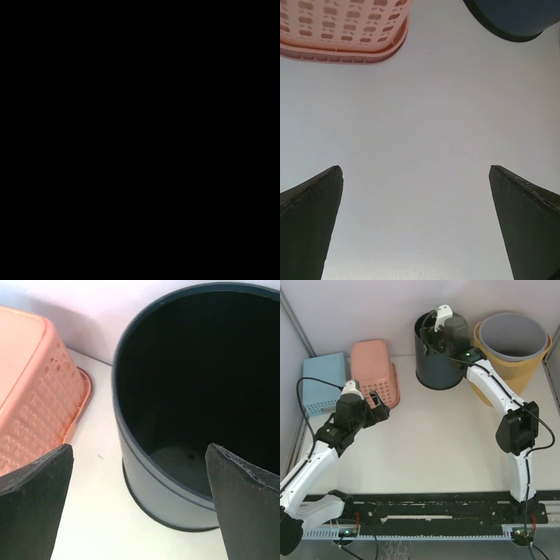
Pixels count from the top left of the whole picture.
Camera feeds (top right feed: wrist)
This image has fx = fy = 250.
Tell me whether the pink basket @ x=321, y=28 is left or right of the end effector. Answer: left
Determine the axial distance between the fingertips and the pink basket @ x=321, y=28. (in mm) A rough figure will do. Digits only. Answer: 182
